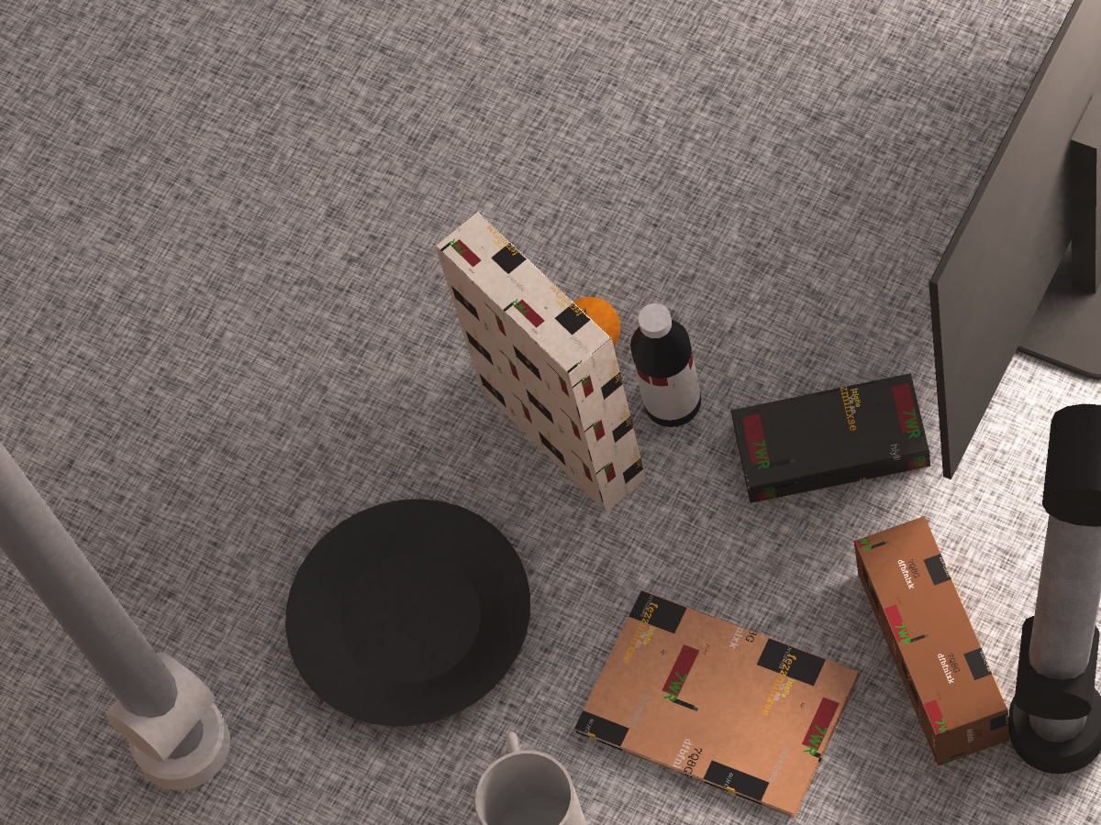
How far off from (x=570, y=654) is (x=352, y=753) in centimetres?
22.3

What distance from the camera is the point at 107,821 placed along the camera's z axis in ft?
10.931

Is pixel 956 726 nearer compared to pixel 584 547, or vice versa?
pixel 956 726

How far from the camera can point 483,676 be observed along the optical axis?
3.332m

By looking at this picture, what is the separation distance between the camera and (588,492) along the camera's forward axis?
3.413m

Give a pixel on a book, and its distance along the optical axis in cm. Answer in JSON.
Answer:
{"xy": [717, 703], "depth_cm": 329.4}

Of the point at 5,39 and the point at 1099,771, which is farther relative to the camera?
the point at 5,39

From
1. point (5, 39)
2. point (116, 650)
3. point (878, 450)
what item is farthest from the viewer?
point (5, 39)

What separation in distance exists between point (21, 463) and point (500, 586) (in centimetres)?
50.8

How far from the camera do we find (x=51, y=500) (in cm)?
349.5

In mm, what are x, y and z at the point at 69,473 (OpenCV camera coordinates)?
(-472, 60, 3506)

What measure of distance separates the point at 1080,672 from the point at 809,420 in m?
0.431

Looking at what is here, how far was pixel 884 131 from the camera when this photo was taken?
3.563 meters

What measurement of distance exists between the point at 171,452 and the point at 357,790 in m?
0.412

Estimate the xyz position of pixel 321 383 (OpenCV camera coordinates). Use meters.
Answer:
(-0.225, -0.028, 3.515)

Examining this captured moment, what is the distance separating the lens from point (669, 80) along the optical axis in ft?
11.887

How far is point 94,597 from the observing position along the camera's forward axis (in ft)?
10.110

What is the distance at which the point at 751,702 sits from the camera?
329.0 centimetres

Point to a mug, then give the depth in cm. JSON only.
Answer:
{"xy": [527, 790], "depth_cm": 326.6}
